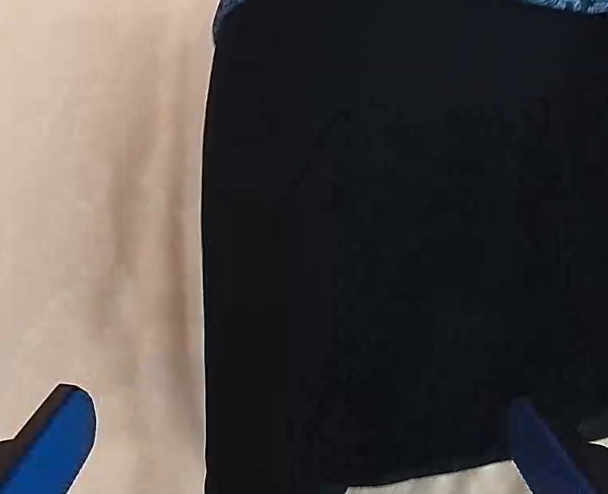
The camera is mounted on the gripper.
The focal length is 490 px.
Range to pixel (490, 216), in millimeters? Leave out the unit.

140

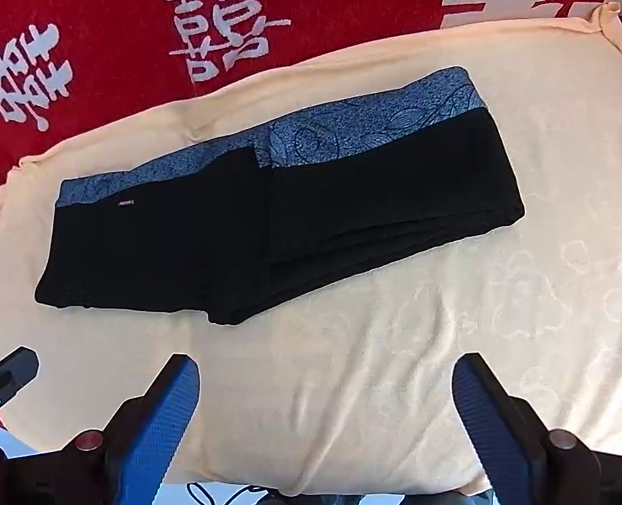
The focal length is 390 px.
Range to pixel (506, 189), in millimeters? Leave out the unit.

314

